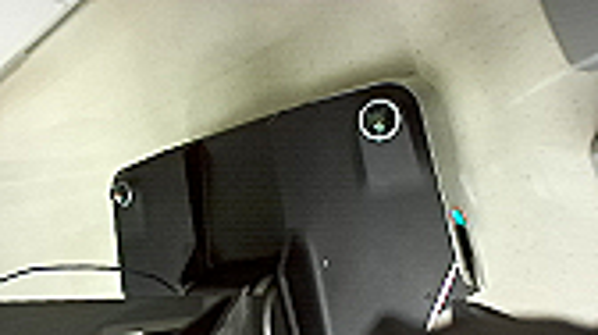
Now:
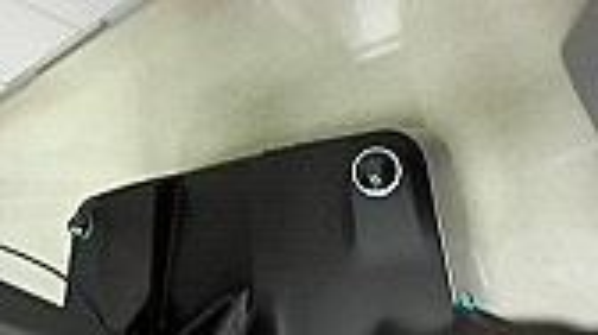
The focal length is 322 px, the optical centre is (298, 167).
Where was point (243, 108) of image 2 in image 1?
[243, 69]
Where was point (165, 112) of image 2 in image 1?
[166, 80]
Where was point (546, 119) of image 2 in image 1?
[523, 53]
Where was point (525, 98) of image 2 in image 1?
[504, 35]
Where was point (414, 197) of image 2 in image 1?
[411, 137]
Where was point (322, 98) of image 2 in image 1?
[317, 52]
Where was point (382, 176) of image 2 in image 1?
[385, 123]
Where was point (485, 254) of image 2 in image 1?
[473, 178]
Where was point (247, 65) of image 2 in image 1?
[241, 26]
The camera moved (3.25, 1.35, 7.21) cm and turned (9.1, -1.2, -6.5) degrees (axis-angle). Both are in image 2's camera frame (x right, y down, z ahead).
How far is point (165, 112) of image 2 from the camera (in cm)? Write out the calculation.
Same point in image 1: (166, 80)
Lens distortion: small
Corrected for the turn = (166, 80) rotated by (-9.1, 1.2, 6.5) degrees = (185, 120)
Parallax in x = 185 − 165 = 20 px
Pixels from centre = 185 − 298 = -113 px
Depth = (focal length × move right − pixels from centre × move ahead) ÷ parallax = (322 × 3.25 − (-113) × 7.21) ÷ 20 = (1046.5 − (-814.73)) ÷ 20 = 1861.23 ÷ 20 = 93.1 cm
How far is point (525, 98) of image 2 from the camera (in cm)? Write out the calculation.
Same point in image 1: (504, 35)
Lens distortion: small
Corrected for the turn = (504, 35) rotated by (-9.1, 1.2, 6.5) degrees = (515, 113)
Parallax in y = 113 − 98 = 15 px
Pixels from centre = 113 − 167 = -54 px
Depth = (focal length × move down − pixels from centre × move ahead) ÷ parallax = (322 × 1.35 − (-54) × 7.21) ÷ 15 = (434.7 − (-389.34)) ÷ 15 = 824.04 ÷ 15 = 54.9 cm
